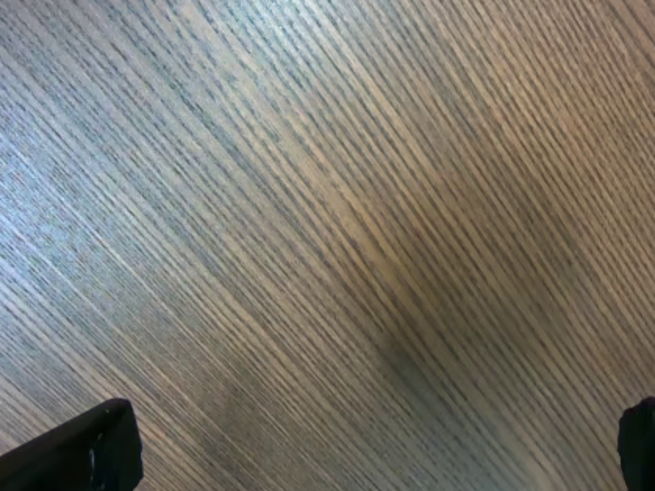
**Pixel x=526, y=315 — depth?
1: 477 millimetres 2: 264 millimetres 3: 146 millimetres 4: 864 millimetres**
3

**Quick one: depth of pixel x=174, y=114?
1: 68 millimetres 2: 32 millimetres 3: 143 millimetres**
3

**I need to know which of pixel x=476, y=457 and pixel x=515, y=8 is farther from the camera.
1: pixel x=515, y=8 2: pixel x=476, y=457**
2

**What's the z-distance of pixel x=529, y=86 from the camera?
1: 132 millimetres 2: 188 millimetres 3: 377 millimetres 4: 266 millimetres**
1

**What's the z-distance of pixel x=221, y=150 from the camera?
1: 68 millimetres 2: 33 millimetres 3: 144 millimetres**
3

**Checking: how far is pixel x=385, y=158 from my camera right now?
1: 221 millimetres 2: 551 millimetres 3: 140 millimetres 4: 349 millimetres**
3

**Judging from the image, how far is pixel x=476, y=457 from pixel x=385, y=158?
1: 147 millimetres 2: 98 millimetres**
2

